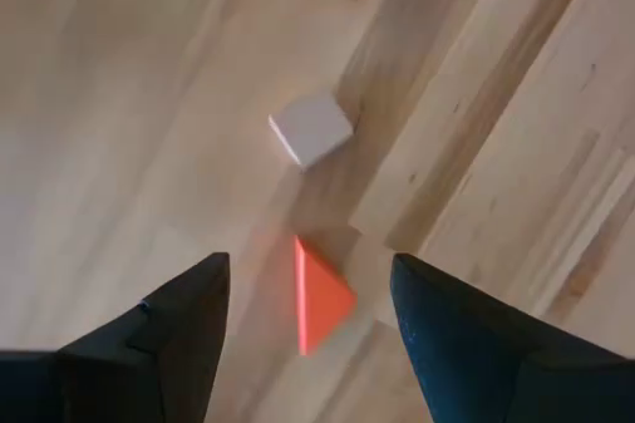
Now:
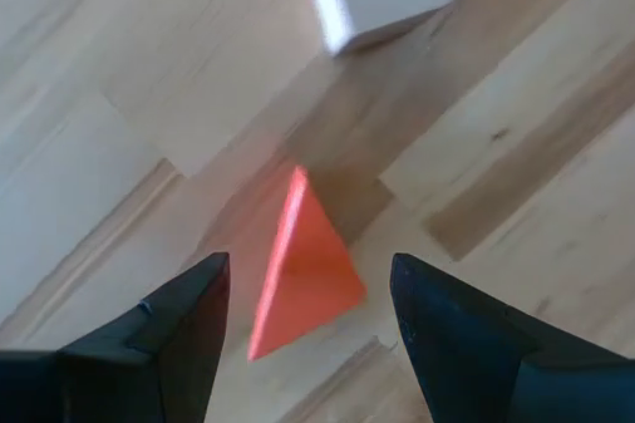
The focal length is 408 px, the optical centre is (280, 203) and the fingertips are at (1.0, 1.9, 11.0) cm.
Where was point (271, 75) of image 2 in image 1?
[263, 190]
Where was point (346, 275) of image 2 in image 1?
[343, 292]
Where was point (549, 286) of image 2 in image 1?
[474, 257]
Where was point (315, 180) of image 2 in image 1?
[309, 238]
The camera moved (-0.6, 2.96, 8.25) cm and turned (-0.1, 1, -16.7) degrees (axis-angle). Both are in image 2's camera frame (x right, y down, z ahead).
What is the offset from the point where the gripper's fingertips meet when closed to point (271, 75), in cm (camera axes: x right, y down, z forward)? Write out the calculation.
Match in image 1: (263, 190)
Lens distortion: small
Without the rotation = (263, 190) rotated by (0.1, -1, 16.7) degrees = (261, 184)
Parallax in y = 184 - 75 = 109 px
Pixels from centre = 184 - 203 = -19 px
Depth = (focal length * move down - pixels from centre * move ahead) / parallax = (408 * 2.96 - (-19) * 8.25) / 109 = (1207.68 - (-156.75)) / 109 = 1364.43 / 109 = 12.5 cm
Right of the camera = (x - centre x) * depth / focal length = (271 - 280) * 12.5 / 408 = -0.3 cm
Down from the camera = (y - centre y) * depth / focal length = (75 - 203) * 12.5 / 408 = -3.9 cm
From the fingertips = (right, down, depth) - fingertips = (-0.3, -3.9, 12.5) - (1.0, 1.9, 11.0) = (-1.3, -5.8, 1.5) cm
Would closing now pinch that exact spot? no
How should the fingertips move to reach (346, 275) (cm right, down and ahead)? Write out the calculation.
Match in image 1: (343, 292)
Lens distortion: small
Without the rotation = (343, 292) rotated by (0.1, -1, 16.7) degrees = (308, 304)
Parallax in x = 308 - 346 = -38 px
Pixels from centre = 308 - 280 = 28 px
Depth = (focal length * move right - pixels from centre * move ahead) / parallax = (408 * (-0.6) - 28 * 8.25) / (-38) = (-244.8 - 231) / (-38) = -475.8 / (-38) = 12.5 cm
Right of the camera = (x - centre x) * depth / focal length = (346 - 280) * 12.5 / 408 = 2.0 cm
Down from the camera = (y - centre y) * depth / focal length = (275 - 203) * 12.5 / 408 = 2.2 cm
From the fingertips = (right, down, depth) - fingertips = (2.0, 2.2, 12.5) - (1.0, 1.9, 11.0) = (1.0, 0.3, 1.5) cm
Would closing now pinch that exact spot? maybe
